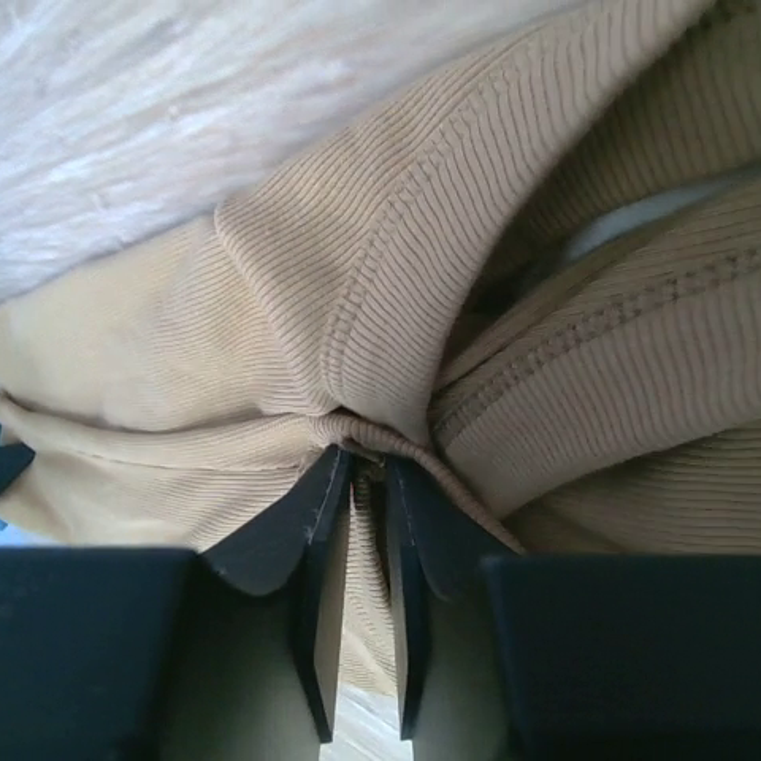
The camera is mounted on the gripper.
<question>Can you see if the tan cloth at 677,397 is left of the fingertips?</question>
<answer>no</answer>
